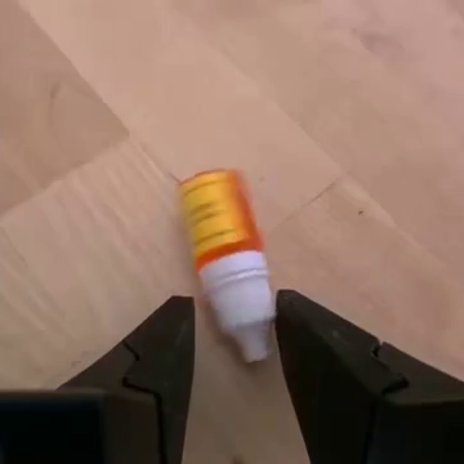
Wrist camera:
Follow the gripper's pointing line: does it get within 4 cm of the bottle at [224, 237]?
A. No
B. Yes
B. Yes
